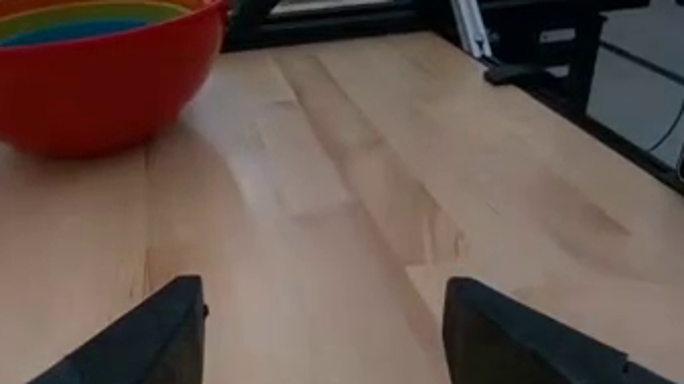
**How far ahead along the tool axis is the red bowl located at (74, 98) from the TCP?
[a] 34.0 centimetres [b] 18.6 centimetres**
[a]

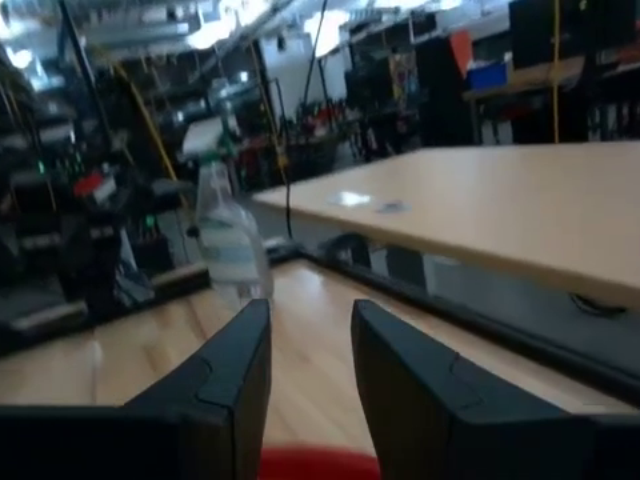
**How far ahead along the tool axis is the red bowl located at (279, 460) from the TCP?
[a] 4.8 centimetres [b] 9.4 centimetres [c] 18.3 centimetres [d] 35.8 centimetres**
[a]

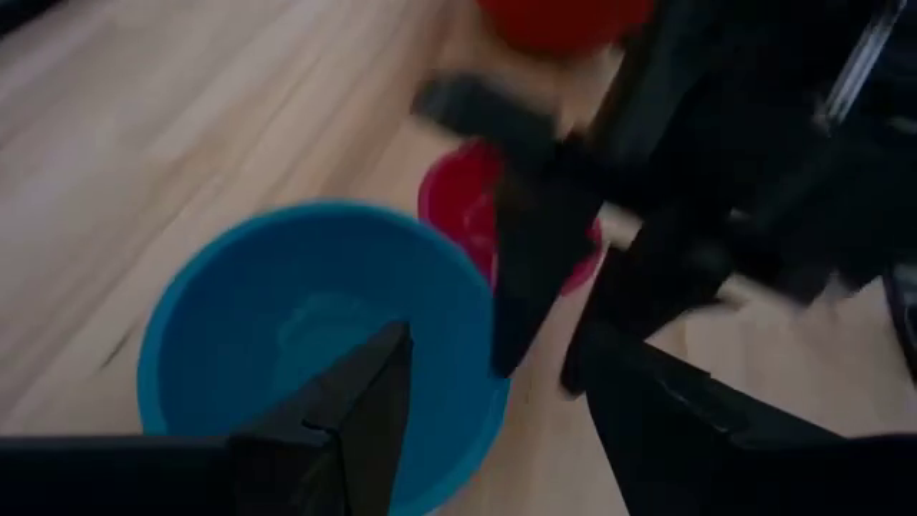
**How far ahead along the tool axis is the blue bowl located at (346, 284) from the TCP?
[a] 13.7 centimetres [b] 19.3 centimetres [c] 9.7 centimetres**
[a]

